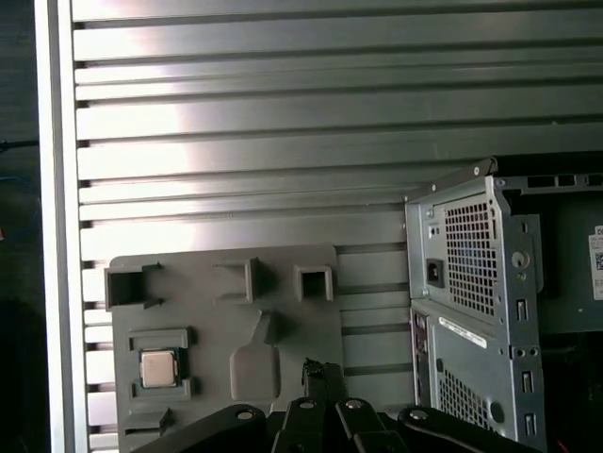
The 3D distance between the cpu at column 158, row 369 and the point at column 499, row 75 comes to 17.5 inches.
In this photo, of the point at column 2, row 134 and the point at column 499, row 75, the one closer to the camera is the point at column 499, row 75.
The estimated depth of the cpu at column 158, row 369 from the camera is 13.4 inches.
The distance from the camera to the point at column 117, row 243 comes out to 14.4 inches.
Relative to the camera, the point at column 379, row 295 sits at a depth of 14.5 inches.
Behind the point at column 533, row 346, at a greater camera distance, sits the point at column 555, row 113, by 7.2 inches.
The image puts the point at column 79, row 151 at a depth of 14.4 inches.
As the crow flies, the point at column 533, row 346 to the point at column 79, row 151 is 16.1 inches.
